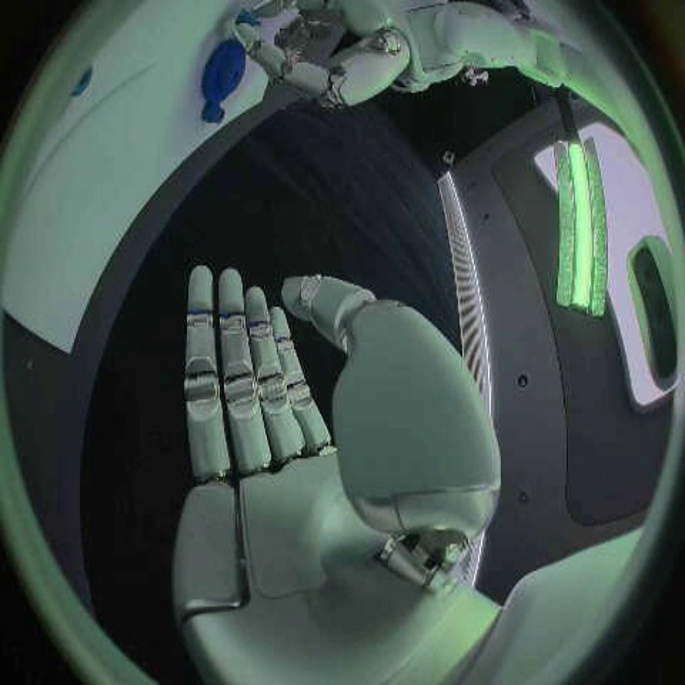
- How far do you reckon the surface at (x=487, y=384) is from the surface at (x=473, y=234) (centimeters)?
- Looks like 138.2 cm.
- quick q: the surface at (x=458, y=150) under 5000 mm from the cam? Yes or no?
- Yes
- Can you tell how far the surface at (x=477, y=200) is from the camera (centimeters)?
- Somewhere near 172.9 cm.
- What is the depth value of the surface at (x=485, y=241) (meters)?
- Somewhere near 1.594 m.
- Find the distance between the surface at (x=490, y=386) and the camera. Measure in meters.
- Maybe 1.320 m.
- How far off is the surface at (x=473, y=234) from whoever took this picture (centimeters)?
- Looks like 175.1 cm.
